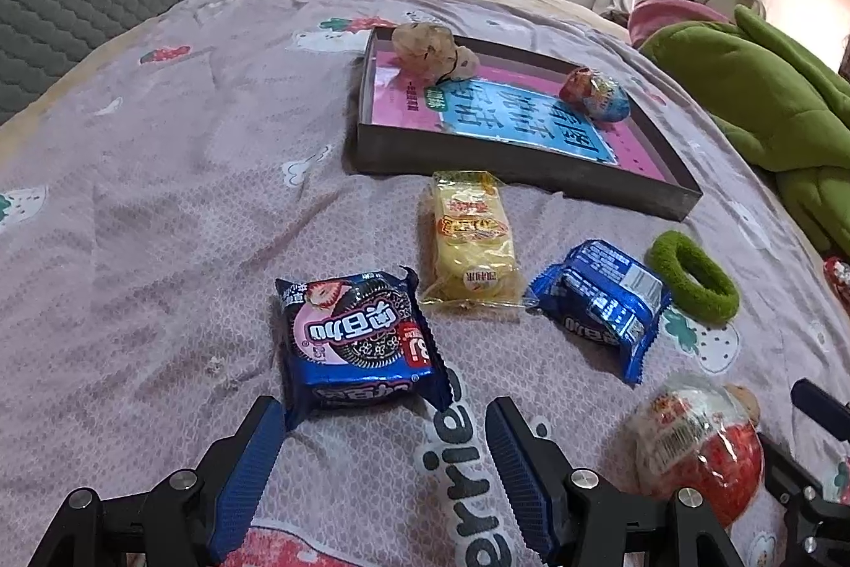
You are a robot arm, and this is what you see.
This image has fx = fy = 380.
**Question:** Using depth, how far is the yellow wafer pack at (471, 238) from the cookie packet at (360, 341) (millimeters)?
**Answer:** 80 millimeters.

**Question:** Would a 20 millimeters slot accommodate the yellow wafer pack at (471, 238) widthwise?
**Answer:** No.

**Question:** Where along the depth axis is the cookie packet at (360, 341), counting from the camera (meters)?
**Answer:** 0.143 meters.

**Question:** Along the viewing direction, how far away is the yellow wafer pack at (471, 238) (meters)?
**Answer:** 0.183 meters.

